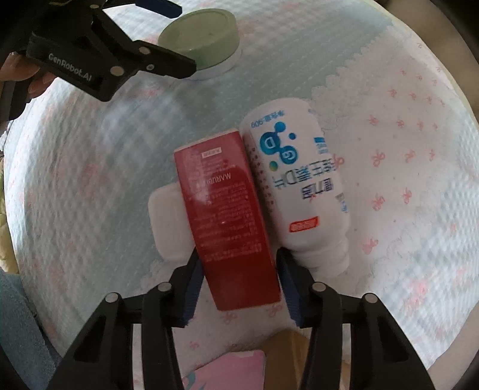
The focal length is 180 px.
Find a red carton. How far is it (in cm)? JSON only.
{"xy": [227, 224], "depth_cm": 9.6}
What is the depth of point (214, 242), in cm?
9.8
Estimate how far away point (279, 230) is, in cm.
9.4
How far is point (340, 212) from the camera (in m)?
0.081
